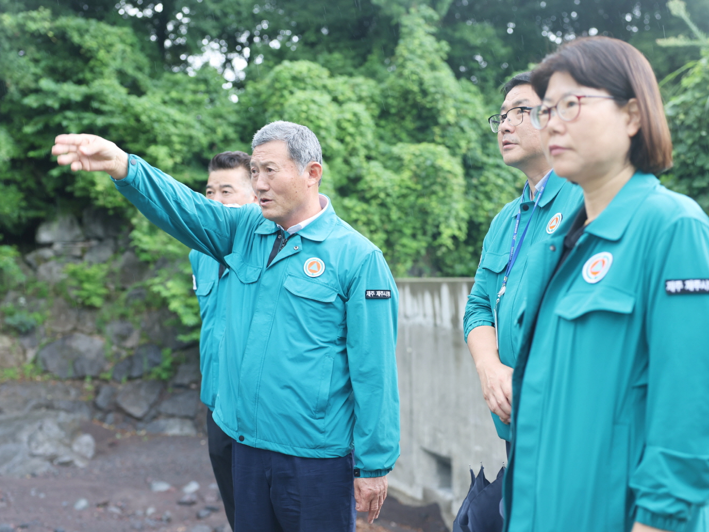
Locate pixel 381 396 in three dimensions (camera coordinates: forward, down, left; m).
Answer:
(2.27, 0.49, -0.10)

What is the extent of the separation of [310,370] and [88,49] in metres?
8.16

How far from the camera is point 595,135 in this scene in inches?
50.1

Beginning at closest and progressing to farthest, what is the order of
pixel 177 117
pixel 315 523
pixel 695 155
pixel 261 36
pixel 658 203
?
1. pixel 658 203
2. pixel 315 523
3. pixel 695 155
4. pixel 177 117
5. pixel 261 36

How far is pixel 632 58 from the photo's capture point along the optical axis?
1.29 metres

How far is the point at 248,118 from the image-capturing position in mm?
9235

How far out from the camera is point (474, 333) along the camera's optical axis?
203 centimetres

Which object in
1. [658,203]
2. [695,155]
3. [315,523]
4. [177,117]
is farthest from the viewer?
[177,117]

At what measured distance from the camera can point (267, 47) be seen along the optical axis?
10.4 meters

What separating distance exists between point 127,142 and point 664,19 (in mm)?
9406

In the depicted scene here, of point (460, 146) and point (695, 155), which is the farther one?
point (460, 146)

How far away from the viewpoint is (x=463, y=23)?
35.7 ft

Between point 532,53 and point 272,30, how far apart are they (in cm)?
489

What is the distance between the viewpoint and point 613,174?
1.33 m

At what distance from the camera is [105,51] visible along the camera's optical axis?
8623mm

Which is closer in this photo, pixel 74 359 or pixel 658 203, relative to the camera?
pixel 658 203

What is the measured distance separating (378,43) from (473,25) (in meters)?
1.91

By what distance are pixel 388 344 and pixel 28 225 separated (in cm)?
971

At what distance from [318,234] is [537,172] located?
0.85m

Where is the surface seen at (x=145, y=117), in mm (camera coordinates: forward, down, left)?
(8364, -2070, 2912)

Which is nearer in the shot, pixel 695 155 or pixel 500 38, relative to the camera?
pixel 695 155

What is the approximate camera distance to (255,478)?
2.32m

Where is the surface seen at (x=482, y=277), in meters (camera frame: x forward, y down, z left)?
(2.14, 0.04, -0.46)
